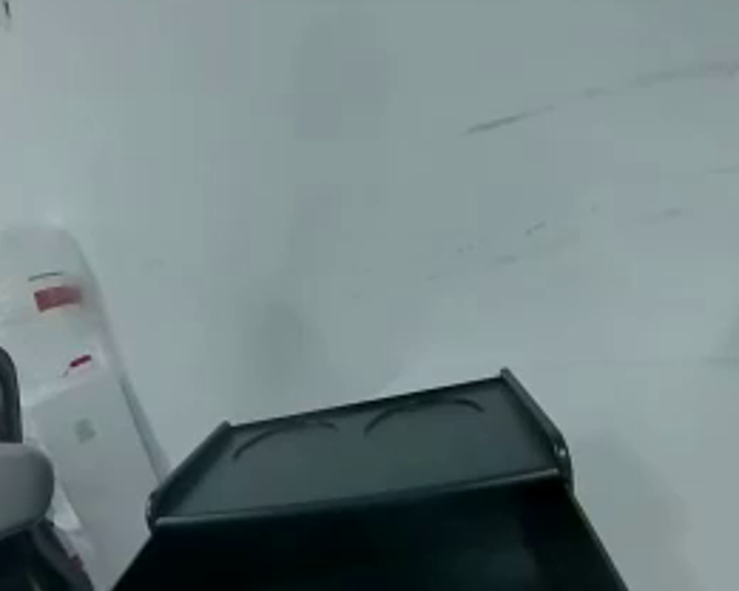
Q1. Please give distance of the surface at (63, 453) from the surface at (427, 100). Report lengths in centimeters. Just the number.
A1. 110.0

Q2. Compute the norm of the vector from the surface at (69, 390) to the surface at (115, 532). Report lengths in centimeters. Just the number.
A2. 42.4

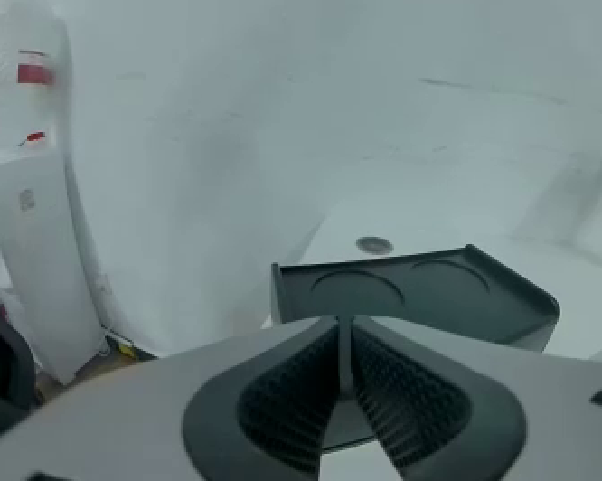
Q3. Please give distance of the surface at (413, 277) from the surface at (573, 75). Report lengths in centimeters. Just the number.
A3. 52.2

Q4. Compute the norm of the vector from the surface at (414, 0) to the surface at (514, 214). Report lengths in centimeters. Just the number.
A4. 45.8

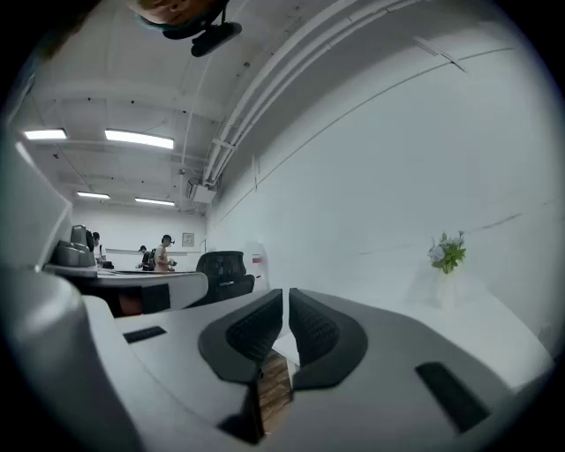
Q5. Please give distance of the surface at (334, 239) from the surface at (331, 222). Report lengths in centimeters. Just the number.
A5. 11.6

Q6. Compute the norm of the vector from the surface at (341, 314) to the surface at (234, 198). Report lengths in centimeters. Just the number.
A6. 255.6

